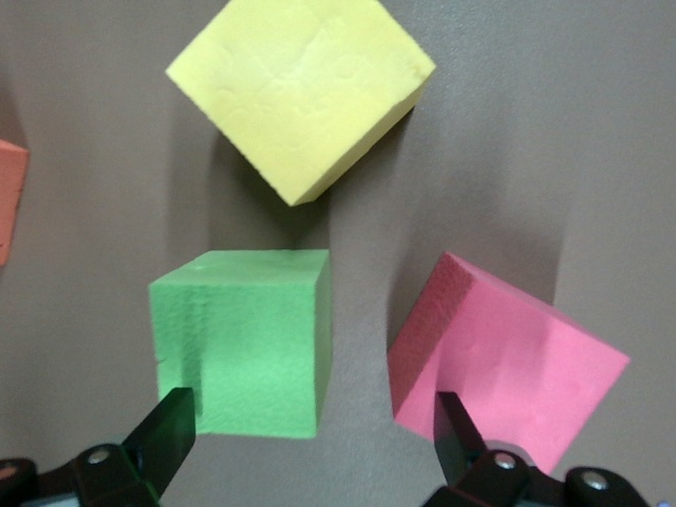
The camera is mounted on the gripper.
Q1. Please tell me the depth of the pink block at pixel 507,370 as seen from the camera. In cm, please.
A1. 13.8

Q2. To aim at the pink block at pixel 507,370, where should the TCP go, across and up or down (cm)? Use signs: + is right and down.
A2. (+6.6, -2.7)

